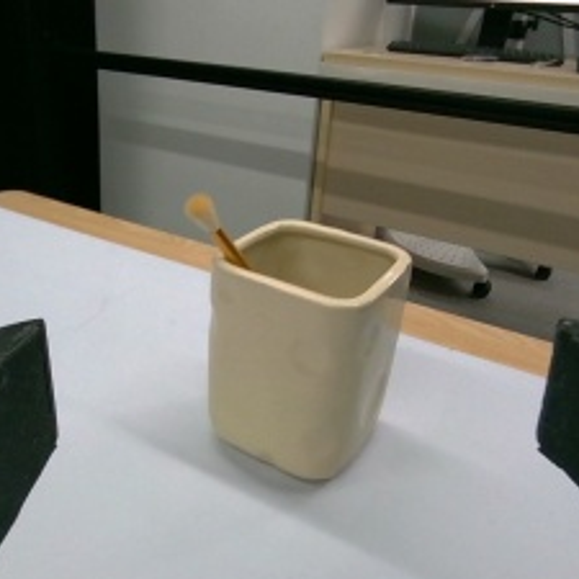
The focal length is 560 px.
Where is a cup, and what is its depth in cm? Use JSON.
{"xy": [304, 346], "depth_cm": 24.3}
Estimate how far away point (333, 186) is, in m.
1.543
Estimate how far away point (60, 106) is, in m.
1.573
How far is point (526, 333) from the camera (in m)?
1.655
